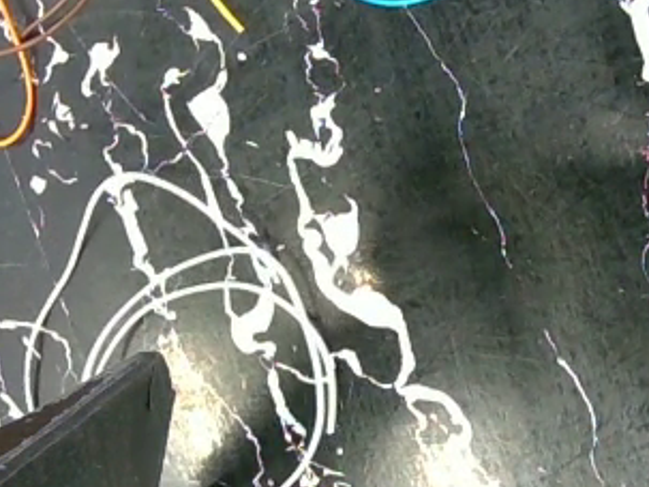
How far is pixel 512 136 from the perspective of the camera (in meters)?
0.257

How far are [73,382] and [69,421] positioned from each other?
0.237 meters

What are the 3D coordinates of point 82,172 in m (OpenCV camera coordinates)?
(-0.089, -0.026, 0.323)

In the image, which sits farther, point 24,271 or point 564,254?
point 24,271

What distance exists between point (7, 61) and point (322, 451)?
0.187m

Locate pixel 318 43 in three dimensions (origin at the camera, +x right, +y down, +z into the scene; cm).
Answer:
(-0.2, -6.5, 27.9)

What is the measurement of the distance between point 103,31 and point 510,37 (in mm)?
147

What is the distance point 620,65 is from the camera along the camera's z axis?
9.51 inches

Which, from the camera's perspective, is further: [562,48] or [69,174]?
[69,174]

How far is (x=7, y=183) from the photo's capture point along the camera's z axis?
0.338 meters

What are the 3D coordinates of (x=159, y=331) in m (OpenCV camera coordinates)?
(-0.060, 0.033, 0.319)

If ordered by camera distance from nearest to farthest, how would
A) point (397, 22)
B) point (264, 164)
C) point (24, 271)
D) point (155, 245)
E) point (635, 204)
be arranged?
point (635, 204) < point (397, 22) < point (264, 164) < point (155, 245) < point (24, 271)

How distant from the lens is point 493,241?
26.4 centimetres

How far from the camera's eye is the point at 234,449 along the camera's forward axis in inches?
12.34

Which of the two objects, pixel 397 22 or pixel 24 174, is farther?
pixel 24 174

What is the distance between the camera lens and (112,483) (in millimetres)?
124

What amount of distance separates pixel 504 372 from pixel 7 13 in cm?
22.1

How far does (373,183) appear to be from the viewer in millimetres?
278

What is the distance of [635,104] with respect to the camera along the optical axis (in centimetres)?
24.1

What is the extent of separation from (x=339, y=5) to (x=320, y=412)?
0.455ft

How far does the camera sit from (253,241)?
11.75 inches

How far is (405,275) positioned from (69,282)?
13.6 centimetres

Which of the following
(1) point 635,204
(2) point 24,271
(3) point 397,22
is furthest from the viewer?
(2) point 24,271
